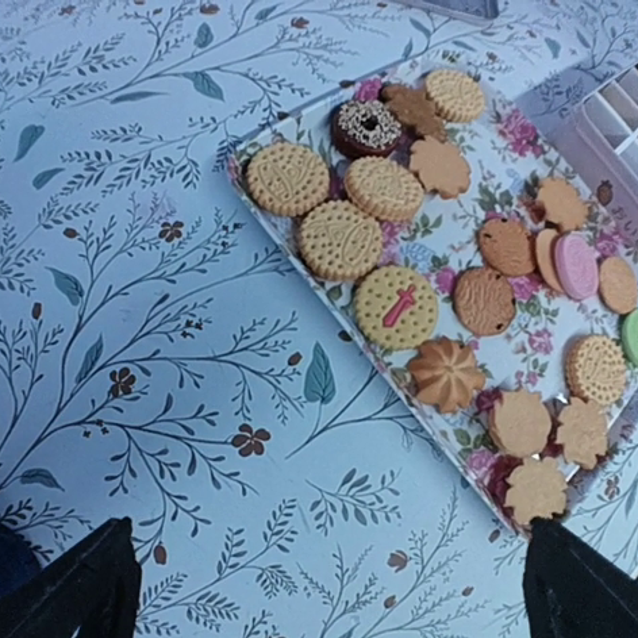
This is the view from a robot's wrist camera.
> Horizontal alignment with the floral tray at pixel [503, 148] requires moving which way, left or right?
right
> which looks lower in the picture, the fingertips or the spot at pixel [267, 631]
In the picture, the spot at pixel [267, 631] appears lower than the fingertips.
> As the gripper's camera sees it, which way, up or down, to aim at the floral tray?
Needs to go up.
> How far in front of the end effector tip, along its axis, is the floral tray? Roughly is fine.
The floral tray is 27 centimeters ahead.
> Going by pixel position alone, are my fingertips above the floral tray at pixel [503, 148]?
No.
